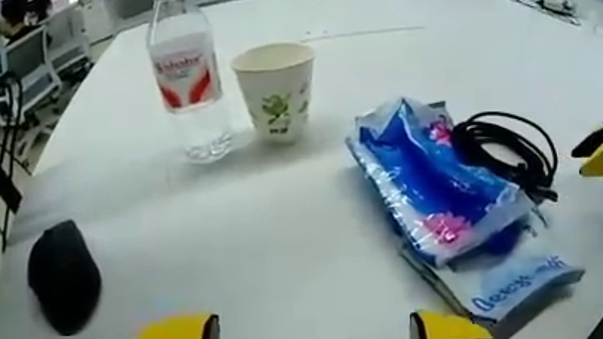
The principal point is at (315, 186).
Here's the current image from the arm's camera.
What are the camera-frame x, y, z coordinates of the paper cup, in meters? The axes are x forward, y right, z down. Answer: [0.241, -0.033, -0.084]
Express the location of the blue packet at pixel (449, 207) relative to the camera as a 3D vector in meters, with the axes being x forward, y right, z down. Answer: [0.195, 0.089, 0.019]
